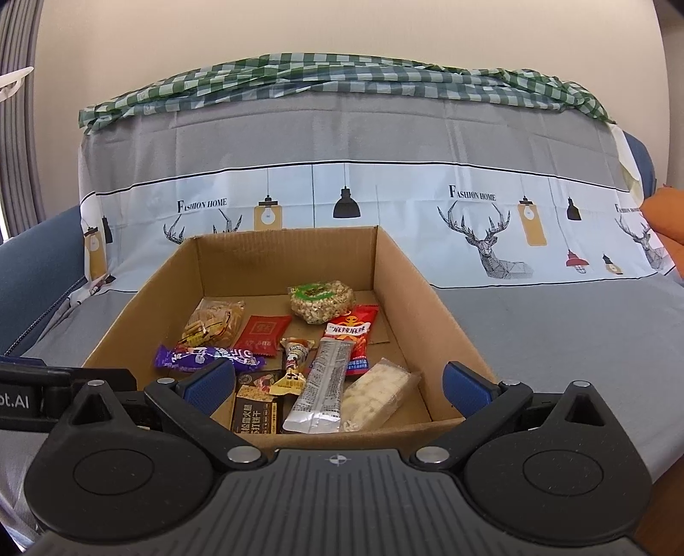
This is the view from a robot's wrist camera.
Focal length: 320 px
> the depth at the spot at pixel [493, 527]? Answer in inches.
~1.4 in
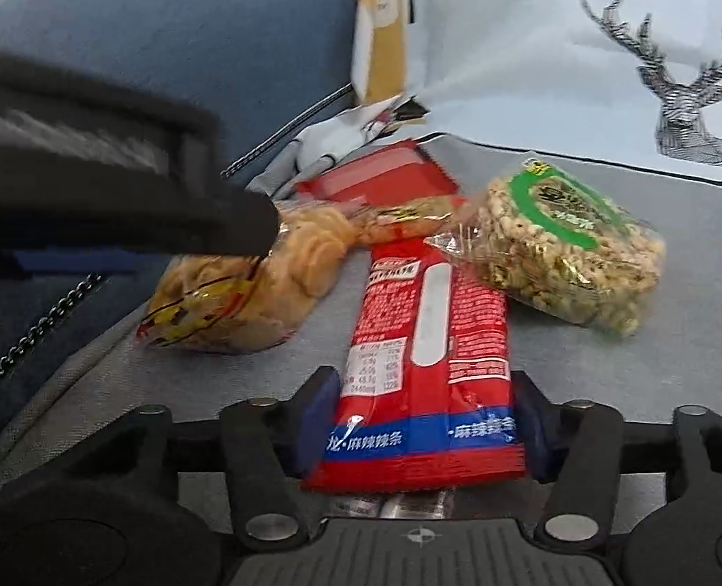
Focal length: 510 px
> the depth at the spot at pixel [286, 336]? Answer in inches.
~8.3 in
